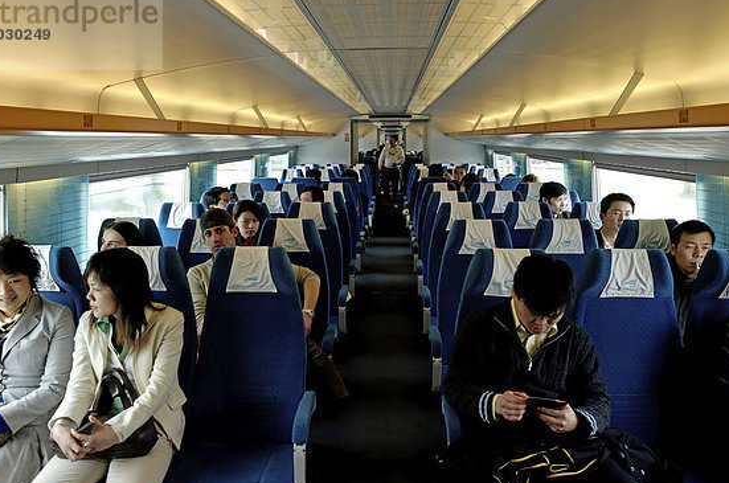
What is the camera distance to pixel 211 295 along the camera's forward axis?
9.88 feet

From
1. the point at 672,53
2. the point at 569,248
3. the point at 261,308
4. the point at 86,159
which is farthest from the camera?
the point at 86,159

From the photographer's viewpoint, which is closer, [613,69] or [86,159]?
[613,69]

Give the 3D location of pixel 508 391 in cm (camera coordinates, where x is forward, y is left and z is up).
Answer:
(244, -62, -64)

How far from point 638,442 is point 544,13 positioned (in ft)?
8.70

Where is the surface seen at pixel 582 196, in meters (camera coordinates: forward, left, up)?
(10.15, -3.92, 0.81)

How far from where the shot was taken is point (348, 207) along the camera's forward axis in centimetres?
844

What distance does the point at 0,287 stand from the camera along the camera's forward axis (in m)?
2.82

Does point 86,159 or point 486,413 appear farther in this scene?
point 86,159

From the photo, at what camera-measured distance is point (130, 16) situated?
119 inches

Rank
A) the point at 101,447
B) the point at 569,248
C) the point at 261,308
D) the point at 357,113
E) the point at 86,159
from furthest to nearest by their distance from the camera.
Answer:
1. the point at 357,113
2. the point at 86,159
3. the point at 569,248
4. the point at 261,308
5. the point at 101,447

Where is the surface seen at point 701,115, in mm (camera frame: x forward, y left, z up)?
(3100, -1851, 690)

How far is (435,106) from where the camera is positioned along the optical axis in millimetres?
16414

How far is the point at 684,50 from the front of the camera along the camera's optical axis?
11.9 feet

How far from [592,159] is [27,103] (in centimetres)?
759

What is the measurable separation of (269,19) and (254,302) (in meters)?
3.00

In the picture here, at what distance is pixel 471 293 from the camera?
10.4 ft

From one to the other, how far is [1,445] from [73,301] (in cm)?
88

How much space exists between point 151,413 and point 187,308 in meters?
0.64

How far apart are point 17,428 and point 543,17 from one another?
390 centimetres

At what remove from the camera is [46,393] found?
2.81m

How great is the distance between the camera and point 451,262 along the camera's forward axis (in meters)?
4.37
